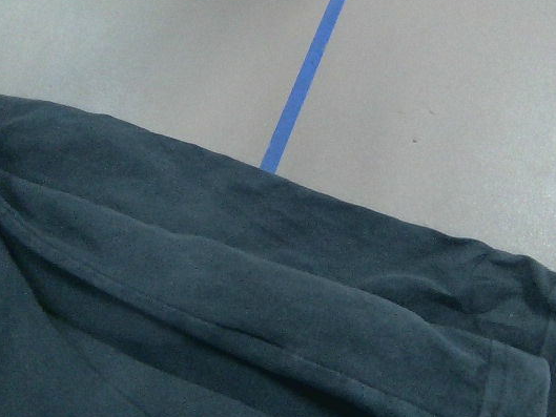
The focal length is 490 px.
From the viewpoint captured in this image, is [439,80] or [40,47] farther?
[40,47]

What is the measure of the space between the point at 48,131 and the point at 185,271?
0.127 metres

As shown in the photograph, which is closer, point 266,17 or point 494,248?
point 494,248

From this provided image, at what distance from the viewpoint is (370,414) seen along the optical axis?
0.645ft

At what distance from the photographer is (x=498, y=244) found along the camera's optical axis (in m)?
0.232

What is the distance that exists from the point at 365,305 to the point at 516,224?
90 mm

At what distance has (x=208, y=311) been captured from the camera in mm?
222

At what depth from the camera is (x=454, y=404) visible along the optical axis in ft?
0.616

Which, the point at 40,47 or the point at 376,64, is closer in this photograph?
the point at 376,64

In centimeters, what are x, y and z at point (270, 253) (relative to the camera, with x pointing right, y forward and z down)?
(-0.4, 24.4, 2.3)

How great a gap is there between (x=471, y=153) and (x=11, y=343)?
24.4 centimetres

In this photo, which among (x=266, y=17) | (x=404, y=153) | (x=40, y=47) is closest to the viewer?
(x=404, y=153)

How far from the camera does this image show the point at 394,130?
0.882 ft

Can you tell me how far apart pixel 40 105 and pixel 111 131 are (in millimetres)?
54

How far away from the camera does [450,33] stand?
0.292 m

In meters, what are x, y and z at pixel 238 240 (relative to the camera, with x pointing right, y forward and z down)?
(-0.020, 0.250, 0.016)

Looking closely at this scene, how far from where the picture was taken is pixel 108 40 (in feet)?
1.106

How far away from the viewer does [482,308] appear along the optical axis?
0.214 meters

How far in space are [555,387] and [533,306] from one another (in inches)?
1.34

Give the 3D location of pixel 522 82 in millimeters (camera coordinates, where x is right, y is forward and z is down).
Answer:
(138, 269, -71)

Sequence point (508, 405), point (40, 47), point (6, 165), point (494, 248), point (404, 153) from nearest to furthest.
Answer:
1. point (508, 405)
2. point (494, 248)
3. point (404, 153)
4. point (6, 165)
5. point (40, 47)

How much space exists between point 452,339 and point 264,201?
4.46 inches

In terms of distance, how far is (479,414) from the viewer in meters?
0.185
